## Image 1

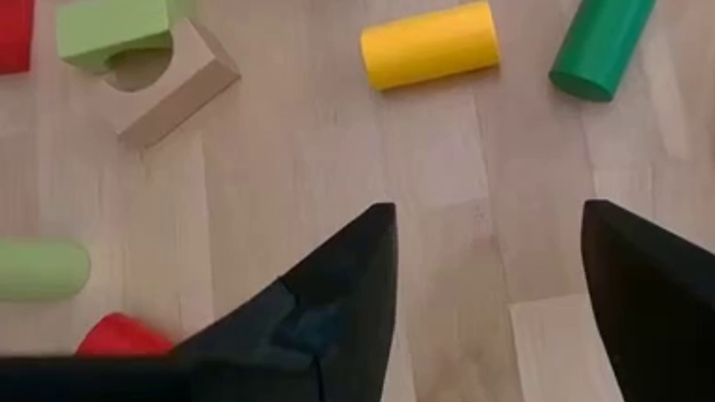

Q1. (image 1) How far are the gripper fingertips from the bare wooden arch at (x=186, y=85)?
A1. 0.225m

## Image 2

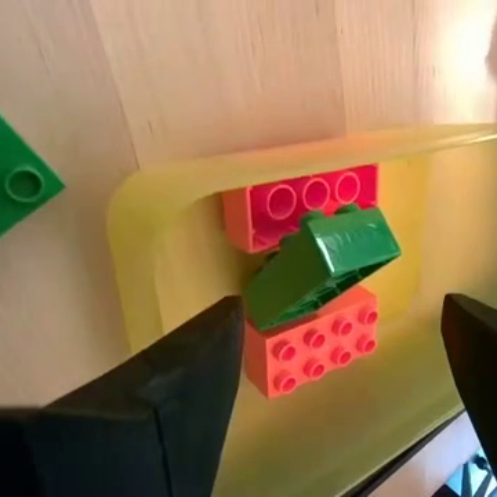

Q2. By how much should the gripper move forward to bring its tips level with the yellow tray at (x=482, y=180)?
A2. 0.135m

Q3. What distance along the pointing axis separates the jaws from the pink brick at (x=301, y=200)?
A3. 0.060m

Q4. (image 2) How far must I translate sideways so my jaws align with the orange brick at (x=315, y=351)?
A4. left: 0.004m

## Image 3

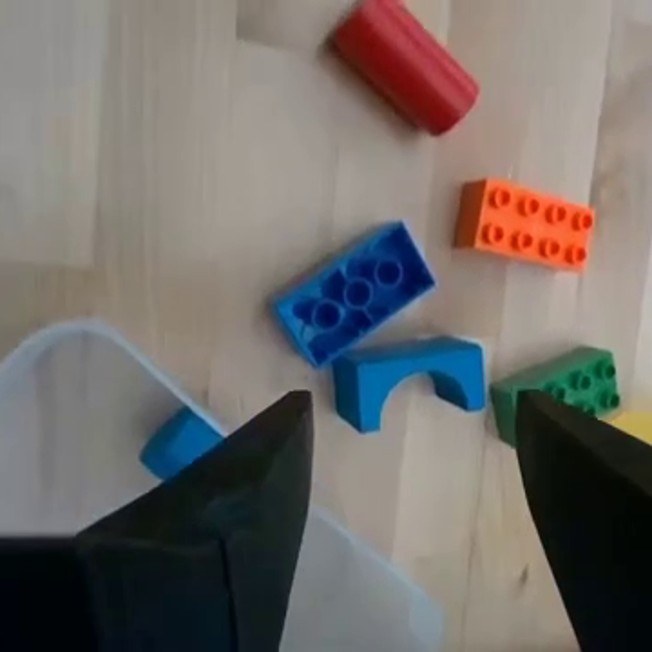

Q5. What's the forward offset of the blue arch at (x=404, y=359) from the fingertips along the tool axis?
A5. 0.132m

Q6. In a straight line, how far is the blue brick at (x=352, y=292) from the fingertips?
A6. 0.143m

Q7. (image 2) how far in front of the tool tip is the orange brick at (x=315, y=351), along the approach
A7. 0.076m

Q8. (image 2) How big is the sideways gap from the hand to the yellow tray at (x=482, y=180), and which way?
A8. right: 0.084m

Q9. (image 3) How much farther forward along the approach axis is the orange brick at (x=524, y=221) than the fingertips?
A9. 0.175m

